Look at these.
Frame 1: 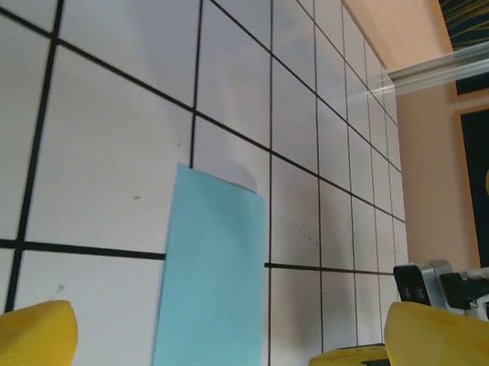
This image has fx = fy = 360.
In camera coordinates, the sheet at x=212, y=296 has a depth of 0.24m.
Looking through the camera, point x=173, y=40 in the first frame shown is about 0.24m away.
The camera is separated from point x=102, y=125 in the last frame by 0.19m.
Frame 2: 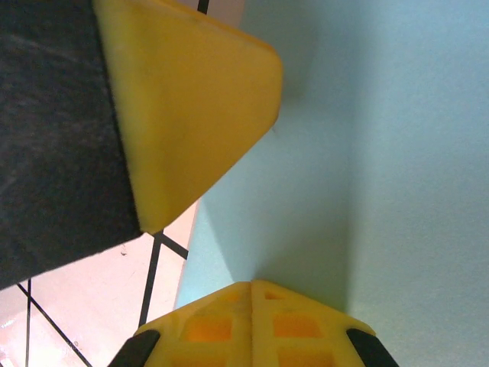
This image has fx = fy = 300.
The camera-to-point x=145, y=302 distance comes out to 0.13m.
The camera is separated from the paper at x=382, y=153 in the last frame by 0.07m.
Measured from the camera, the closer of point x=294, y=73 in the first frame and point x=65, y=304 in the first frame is point x=65, y=304 in the first frame.
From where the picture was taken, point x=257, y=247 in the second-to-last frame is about 0.29m away.
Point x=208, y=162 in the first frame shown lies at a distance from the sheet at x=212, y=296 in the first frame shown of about 0.09m.
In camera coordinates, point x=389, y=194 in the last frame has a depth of 0.07m.
